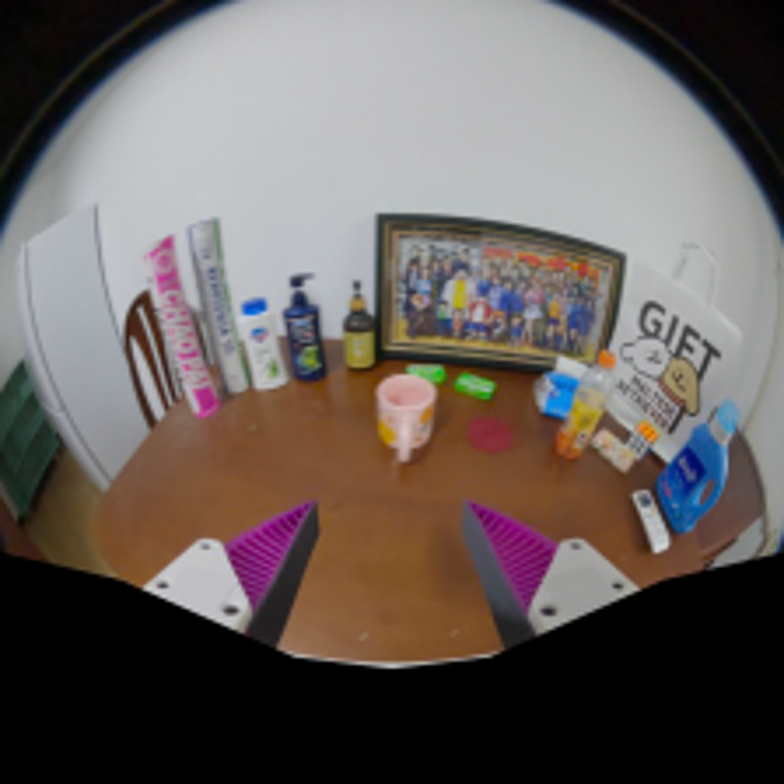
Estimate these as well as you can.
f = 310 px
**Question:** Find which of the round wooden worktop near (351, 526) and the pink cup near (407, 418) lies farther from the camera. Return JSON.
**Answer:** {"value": "pink cup"}

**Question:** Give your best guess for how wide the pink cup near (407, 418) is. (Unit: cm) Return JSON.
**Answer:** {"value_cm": 8.6}

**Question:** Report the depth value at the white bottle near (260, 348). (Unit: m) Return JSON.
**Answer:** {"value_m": 0.600}

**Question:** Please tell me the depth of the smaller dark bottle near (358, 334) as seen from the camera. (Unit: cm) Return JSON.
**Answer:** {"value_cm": 65.4}

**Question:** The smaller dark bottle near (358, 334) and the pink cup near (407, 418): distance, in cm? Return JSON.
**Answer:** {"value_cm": 26.3}

